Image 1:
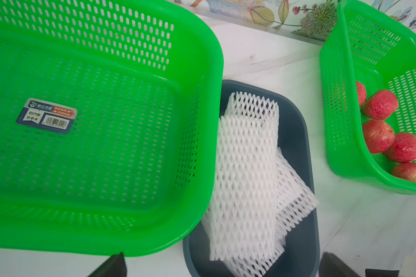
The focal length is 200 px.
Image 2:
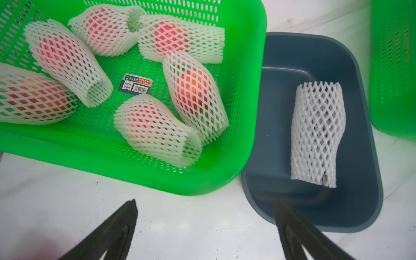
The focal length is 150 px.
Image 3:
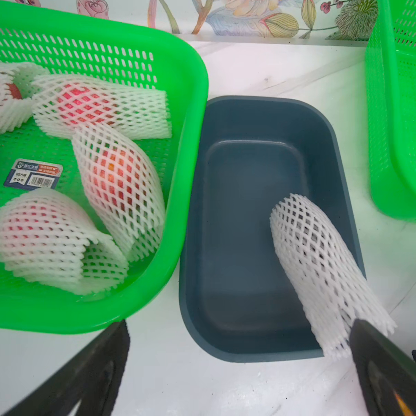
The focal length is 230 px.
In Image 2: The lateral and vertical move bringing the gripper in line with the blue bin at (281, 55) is 5.0 inches to the right and 3.0 inches up.
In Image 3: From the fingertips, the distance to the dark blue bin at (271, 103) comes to 9.2 inches.
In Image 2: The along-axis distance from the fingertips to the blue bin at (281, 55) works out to 8.1 inches.
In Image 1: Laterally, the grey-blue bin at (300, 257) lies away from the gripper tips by 3.8 inches to the right.
